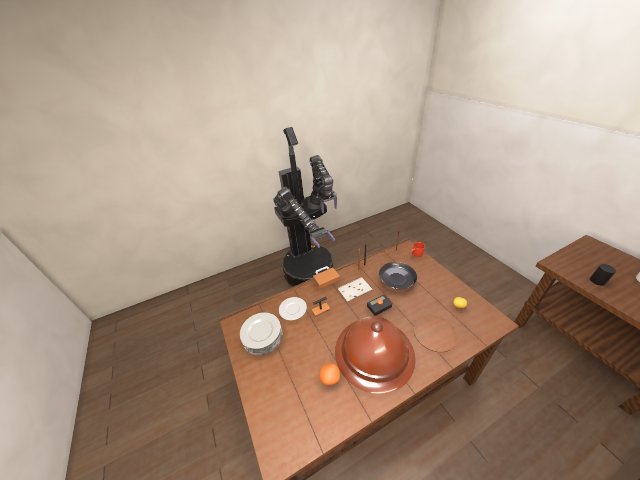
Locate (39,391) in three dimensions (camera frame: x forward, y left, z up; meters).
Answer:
(2.037, 2.055, -1.110)

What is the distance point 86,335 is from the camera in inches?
112.15

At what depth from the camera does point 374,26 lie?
2.733 meters

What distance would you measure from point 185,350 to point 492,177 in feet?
11.965

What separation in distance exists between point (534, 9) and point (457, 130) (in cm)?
115.0

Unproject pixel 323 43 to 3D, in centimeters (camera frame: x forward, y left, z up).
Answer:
(260.6, -3.3, 184.1)

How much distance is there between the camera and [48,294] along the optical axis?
2520mm

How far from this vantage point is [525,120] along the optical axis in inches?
100.68

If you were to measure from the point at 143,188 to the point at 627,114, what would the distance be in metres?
3.890

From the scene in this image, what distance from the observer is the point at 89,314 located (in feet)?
9.831

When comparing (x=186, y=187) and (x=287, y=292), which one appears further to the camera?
(x=186, y=187)

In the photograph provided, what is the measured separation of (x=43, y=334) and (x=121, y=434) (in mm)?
1040

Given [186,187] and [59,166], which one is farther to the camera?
[186,187]

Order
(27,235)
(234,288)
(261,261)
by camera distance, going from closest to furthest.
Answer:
(27,235) → (234,288) → (261,261)

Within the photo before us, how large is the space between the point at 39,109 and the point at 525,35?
384.4 cm

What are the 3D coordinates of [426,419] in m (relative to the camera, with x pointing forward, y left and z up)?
(2.101, -0.805, -1.356)

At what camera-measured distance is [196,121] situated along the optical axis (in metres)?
2.475

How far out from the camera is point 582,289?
198.5 centimetres

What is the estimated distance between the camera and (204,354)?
2.642 m

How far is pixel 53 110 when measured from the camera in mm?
2022

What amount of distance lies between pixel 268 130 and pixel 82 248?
2090 millimetres

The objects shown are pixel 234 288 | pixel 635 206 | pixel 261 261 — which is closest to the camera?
pixel 635 206

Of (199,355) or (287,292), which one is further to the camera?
(199,355)
